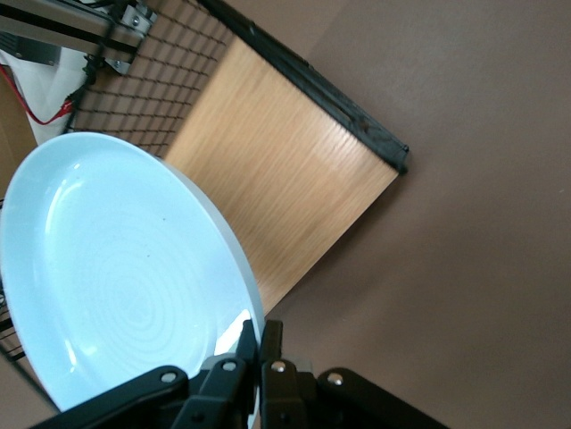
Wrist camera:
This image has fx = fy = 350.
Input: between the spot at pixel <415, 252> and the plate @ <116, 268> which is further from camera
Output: I'd go with the spot at pixel <415, 252>.
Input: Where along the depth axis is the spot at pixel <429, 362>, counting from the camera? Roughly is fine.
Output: That's 42 centimeters.
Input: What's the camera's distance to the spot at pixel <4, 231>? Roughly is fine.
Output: I'd estimate 21 centimeters.
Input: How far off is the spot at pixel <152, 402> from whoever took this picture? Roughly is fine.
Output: Roughly 10 centimeters from the viewpoint.
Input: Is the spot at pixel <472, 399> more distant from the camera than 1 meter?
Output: no
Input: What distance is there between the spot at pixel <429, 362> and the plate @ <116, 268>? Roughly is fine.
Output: 38 centimeters
